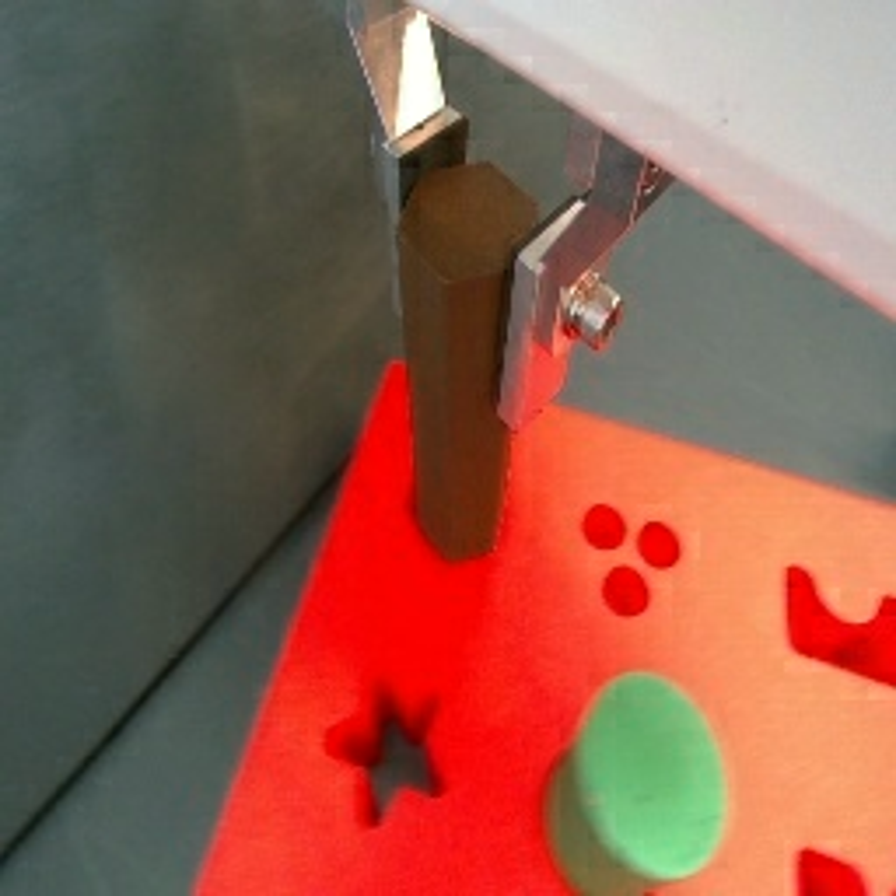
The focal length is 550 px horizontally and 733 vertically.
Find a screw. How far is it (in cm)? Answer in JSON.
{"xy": [593, 309], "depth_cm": 10.9}
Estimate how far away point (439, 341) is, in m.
0.13
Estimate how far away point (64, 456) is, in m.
0.20
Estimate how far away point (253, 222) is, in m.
0.24
